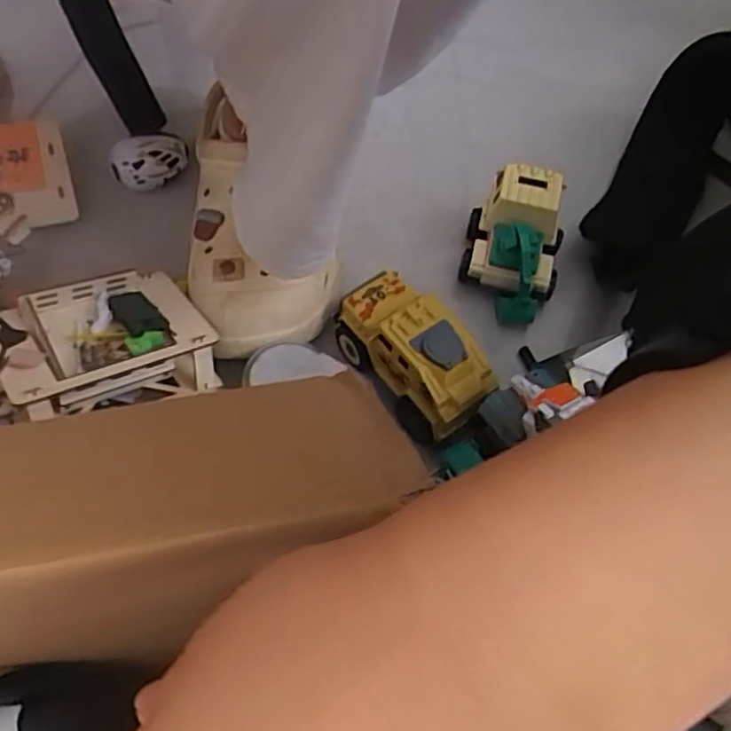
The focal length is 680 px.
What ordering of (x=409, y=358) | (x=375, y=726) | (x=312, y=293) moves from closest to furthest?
(x=375, y=726) → (x=409, y=358) → (x=312, y=293)

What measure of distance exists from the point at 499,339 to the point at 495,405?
128 millimetres

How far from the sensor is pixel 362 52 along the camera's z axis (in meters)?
0.227

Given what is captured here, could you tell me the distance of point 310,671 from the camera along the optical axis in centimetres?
9.9

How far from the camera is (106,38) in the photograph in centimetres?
46.4

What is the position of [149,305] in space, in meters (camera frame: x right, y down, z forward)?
(-0.137, -0.038, 0.429)

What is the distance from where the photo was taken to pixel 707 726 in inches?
14.58

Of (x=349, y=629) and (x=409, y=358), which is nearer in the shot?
(x=349, y=629)

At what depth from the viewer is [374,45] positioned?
22.0 centimetres

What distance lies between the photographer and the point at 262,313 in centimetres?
43.2

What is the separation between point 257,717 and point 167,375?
35.4 cm

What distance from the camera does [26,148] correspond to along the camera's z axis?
50.1cm

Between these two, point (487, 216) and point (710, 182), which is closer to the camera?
point (487, 216)

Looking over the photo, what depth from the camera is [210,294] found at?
1.427 ft

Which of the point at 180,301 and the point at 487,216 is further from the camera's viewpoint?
the point at 487,216

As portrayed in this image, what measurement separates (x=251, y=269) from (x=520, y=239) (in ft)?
0.612

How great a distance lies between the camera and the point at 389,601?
0.311ft

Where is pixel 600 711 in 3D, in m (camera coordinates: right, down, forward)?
(0.031, 0.046, 0.090)

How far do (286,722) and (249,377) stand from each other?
33.7cm

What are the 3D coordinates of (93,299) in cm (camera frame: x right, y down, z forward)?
(-16.9, -4.1, 42.1)

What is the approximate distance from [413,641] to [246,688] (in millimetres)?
31

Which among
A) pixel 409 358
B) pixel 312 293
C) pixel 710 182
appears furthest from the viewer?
pixel 710 182

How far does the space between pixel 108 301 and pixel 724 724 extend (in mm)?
428
